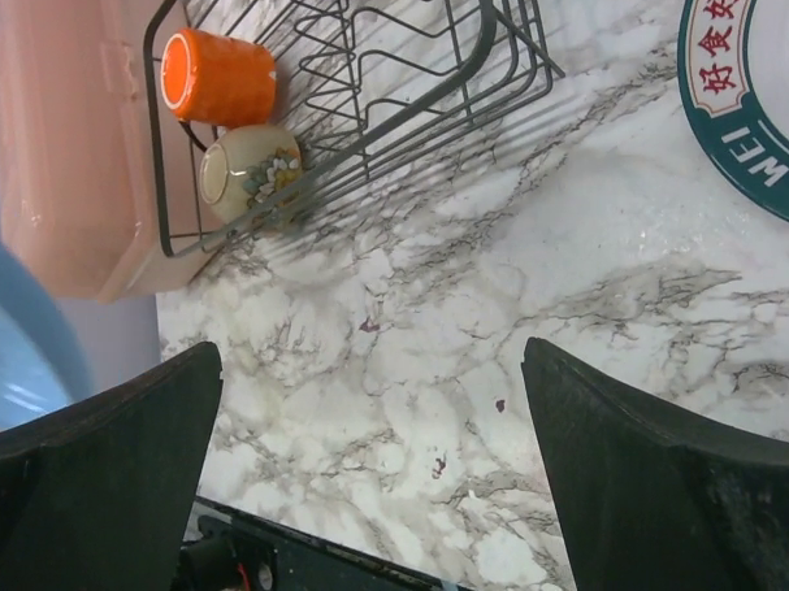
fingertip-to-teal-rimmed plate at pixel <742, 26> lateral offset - 17.3 cm to the right.
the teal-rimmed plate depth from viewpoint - 23.8 cm.
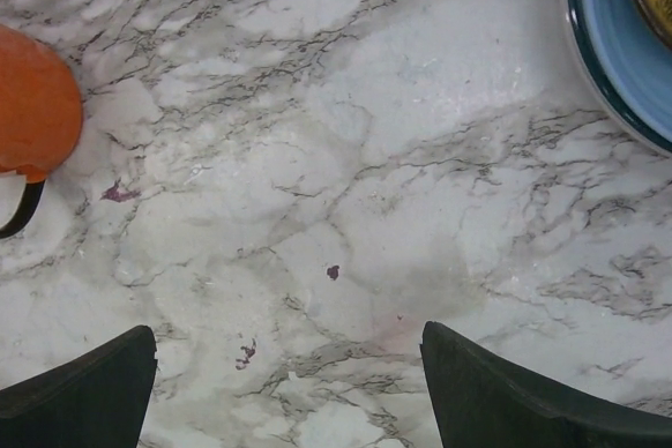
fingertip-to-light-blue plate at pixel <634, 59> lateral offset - 15.4 cm to the right.
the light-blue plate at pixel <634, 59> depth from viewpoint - 20.1 cm.
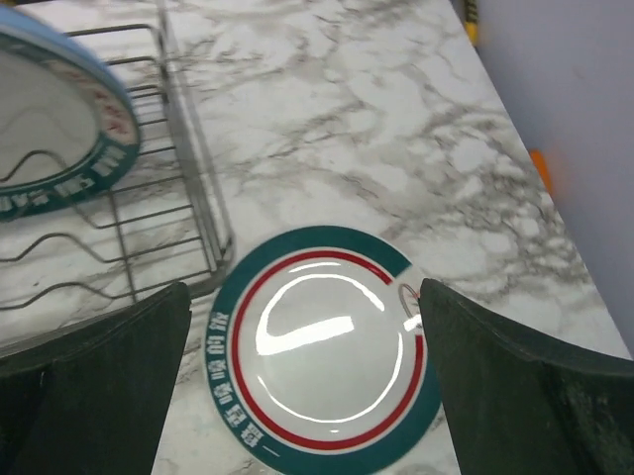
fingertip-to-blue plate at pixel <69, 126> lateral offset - 16.5 cm to the left.
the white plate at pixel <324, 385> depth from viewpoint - 31.7 cm.
